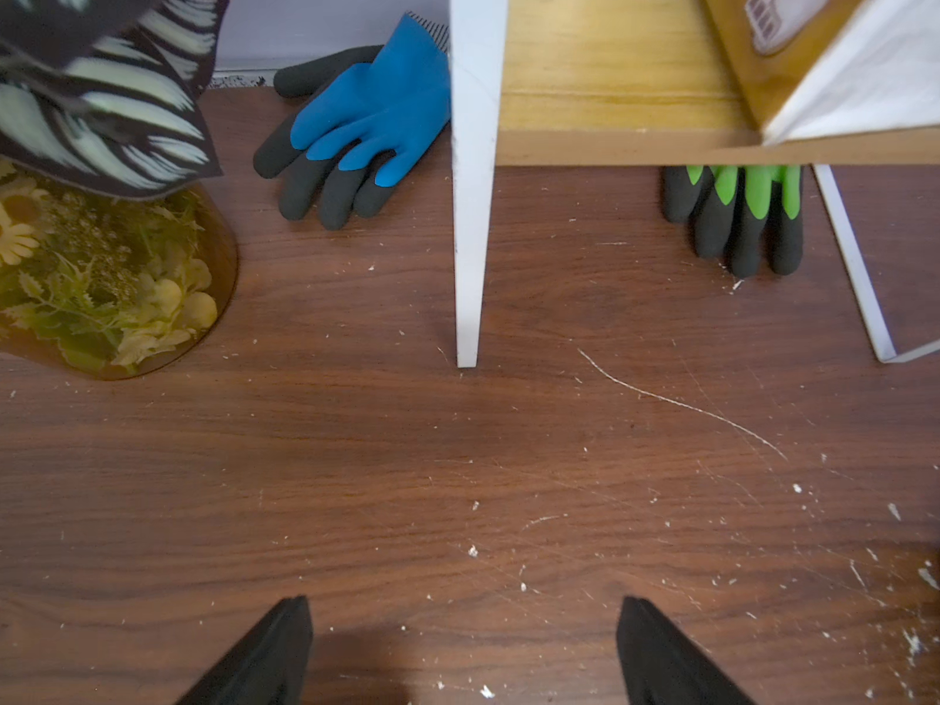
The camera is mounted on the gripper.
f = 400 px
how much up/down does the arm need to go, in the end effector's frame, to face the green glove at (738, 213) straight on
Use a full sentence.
The gripper's vertical error to the green glove at (738, 213), expressed in its own frame, is 6.1 cm up.
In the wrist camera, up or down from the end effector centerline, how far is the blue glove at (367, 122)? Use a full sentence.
On the wrist cam picture, the blue glove at (367, 122) is away from where the fingers aim, vertically, by 11.5 cm up.
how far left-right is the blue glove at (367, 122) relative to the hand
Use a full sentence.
The off-center distance of the blue glove at (367, 122) from the gripper centerline is 6.3 cm left.
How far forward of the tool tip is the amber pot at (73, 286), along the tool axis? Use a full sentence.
Along the tool axis, the amber pot at (73, 286) sits beyond the tool tip by 12.6 cm.
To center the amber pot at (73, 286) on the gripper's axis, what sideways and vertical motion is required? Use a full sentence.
In the wrist camera view, aligning the jaws with the amber pot at (73, 286) takes a move of 18.3 cm left and 4.0 cm up.
